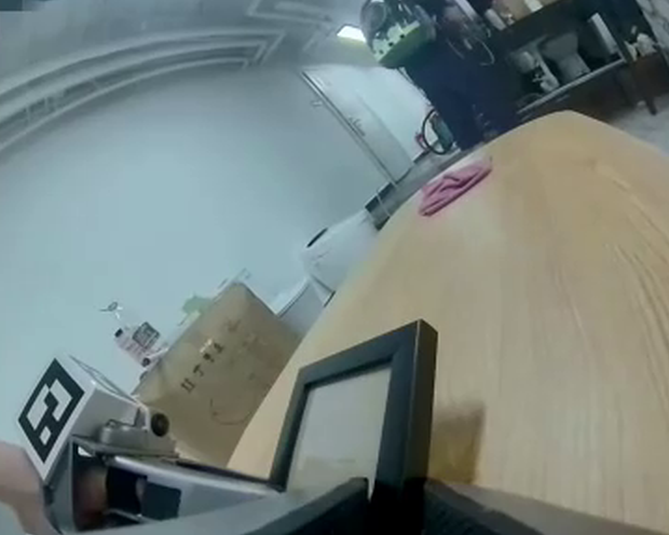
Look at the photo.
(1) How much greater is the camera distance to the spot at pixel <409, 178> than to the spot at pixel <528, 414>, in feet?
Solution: 13.4ft
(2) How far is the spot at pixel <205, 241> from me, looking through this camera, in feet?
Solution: 6.3ft
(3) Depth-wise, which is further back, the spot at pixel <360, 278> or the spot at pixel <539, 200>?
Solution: the spot at pixel <360, 278>
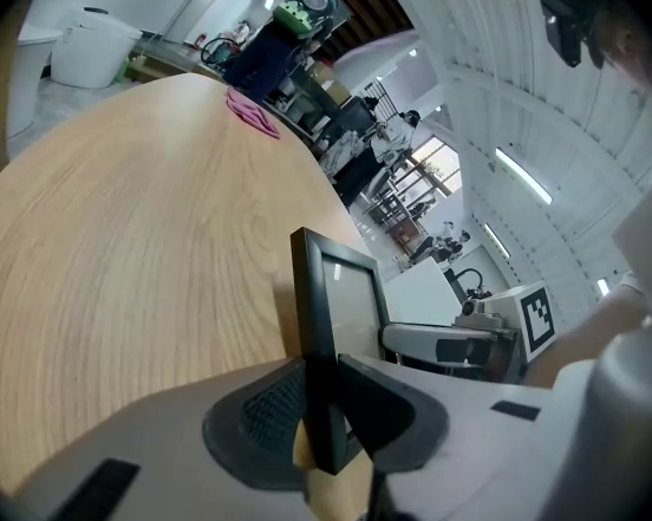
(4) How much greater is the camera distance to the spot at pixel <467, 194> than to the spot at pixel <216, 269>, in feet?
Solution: 14.5ft
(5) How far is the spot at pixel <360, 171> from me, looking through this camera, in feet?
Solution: 7.0ft
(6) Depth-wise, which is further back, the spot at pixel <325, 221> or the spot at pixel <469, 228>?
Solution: the spot at pixel <469, 228>
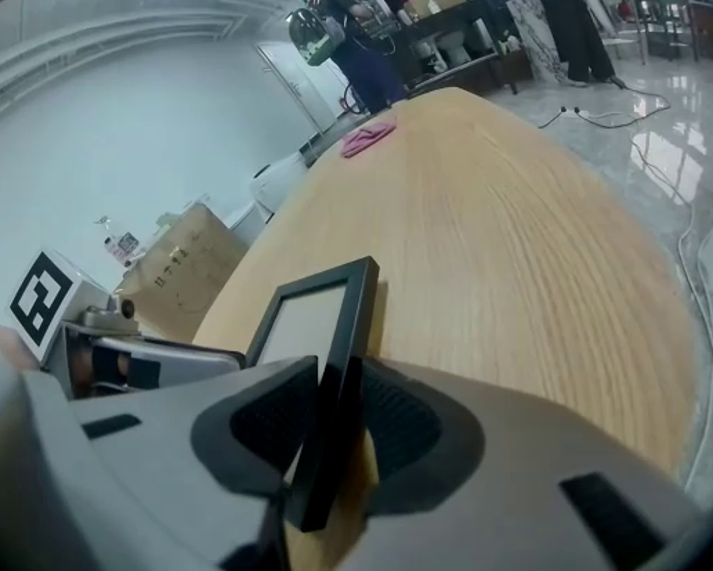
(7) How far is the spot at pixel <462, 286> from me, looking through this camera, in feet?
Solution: 0.4ft
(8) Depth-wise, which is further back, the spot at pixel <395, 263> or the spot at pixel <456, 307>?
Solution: the spot at pixel <395, 263>
